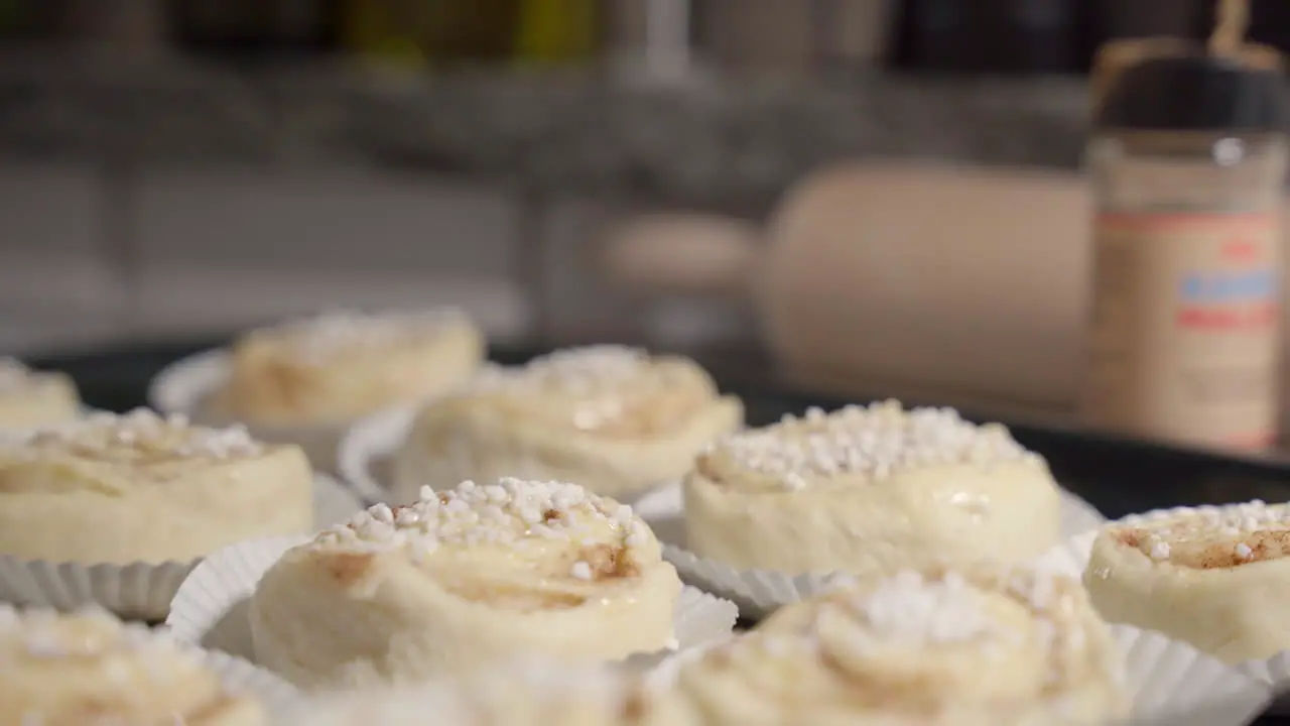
<question>Okay, how far behind the white paper cupcake liner located at (1150, 683) does the fluted paper liner located at (250, 560) sit (m)?</question>
<answer>0.07m</answer>
<question>Which one is closer up, the jar label or the unbaked cinnamon roll located at (464, 587)?</question>
<answer>the unbaked cinnamon roll</answer>
<question>Compute the norm of the vector from the unbaked cinnamon roll located at (464, 587) to the fluted paper liner located at (250, 560). [m]</question>
<answer>0.07m</answer>
<question>what's the gap in depth from the spot at pixel (98, 510) to the spot at pixel (450, 353)
[m]</question>
<answer>0.20m</answer>
<question>Depth estimate for the spot at pixel (928, 247), please. [m]</question>
<answer>0.78m</answer>
